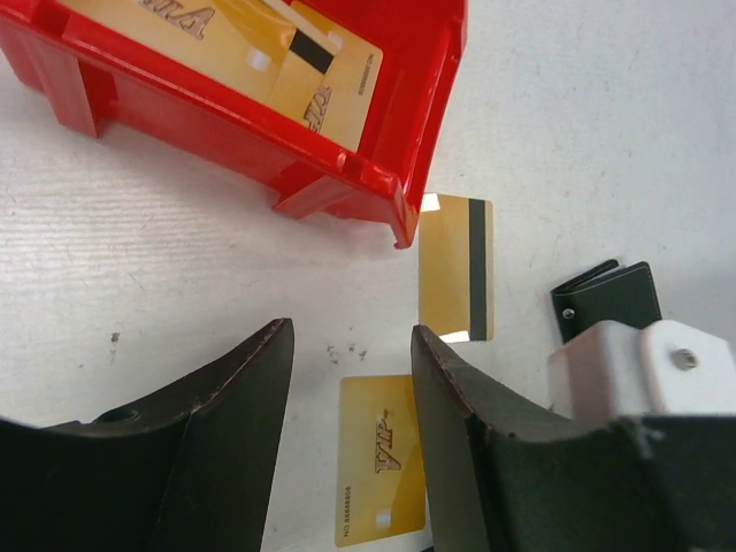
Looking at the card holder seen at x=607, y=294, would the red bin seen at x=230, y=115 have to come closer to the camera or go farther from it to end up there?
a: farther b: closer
a: farther
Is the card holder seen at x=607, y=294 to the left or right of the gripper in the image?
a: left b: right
b: right
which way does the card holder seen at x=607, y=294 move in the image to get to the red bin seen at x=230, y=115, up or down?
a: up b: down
a: up
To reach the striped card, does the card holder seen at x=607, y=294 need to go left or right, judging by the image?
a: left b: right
a: left
